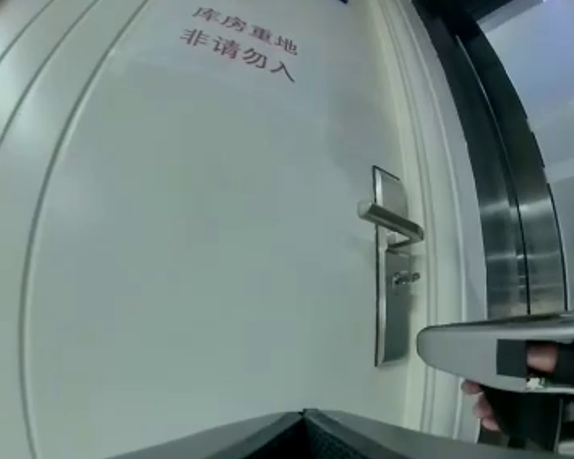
- The spot at (114, 304): less than 0.09 m from camera?
- no
- Given the spot at (209, 253) and the spot at (344, 250), return the one farther from the camera.
- the spot at (344, 250)
- Say the depth of the spot at (362, 433).
- 0.064 m
- What is the depth value of the spot at (438, 167)?
- 0.457 m
- Taking 0.3 m as the threshold, is the spot at (149, 351) beyond it from the camera?
- no
- What distance separates the spot at (388, 351) from the camera?
- 0.316 m
